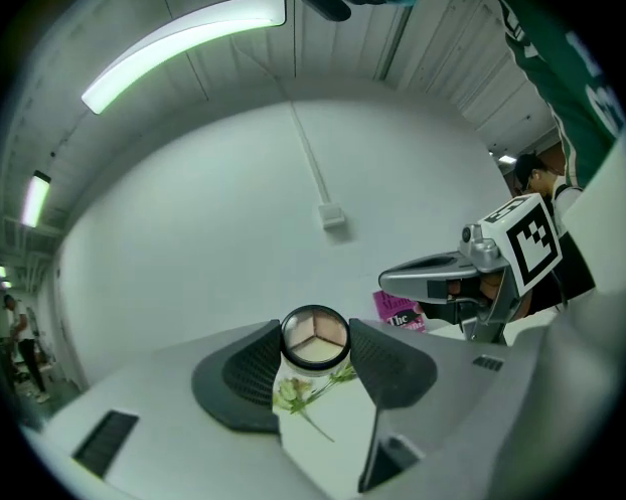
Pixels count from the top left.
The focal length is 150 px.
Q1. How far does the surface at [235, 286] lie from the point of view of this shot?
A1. about 21.8 inches

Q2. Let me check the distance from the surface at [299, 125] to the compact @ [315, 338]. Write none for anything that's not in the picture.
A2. about 36.9 inches

